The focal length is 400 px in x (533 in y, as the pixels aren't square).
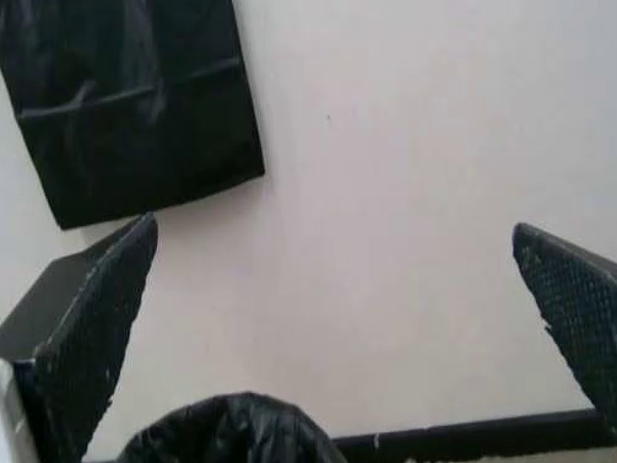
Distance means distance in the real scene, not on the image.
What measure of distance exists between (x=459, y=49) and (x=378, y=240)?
19.8cm

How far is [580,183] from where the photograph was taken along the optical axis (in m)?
0.488

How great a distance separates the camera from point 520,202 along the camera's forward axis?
502 millimetres

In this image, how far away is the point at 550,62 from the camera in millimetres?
450

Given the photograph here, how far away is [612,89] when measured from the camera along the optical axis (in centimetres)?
45.2

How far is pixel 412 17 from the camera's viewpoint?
44.8 centimetres

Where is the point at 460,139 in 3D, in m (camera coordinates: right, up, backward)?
(0.181, 0.083, -0.485)

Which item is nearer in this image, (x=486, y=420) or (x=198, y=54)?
(x=198, y=54)

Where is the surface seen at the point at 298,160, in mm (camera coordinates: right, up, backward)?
(-14, 69, -513)

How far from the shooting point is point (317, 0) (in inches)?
17.76

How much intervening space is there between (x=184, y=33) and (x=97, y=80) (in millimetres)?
120

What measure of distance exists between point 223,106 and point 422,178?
255 millimetres

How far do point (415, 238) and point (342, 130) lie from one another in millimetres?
144

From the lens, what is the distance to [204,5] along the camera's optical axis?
444 mm

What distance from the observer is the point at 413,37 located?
455mm

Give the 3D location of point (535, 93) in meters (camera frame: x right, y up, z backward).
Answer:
(0.256, 0.117, -0.461)

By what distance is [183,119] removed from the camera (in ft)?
1.573

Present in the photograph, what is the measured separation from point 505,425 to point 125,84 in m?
0.637

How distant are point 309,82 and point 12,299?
55.8 cm
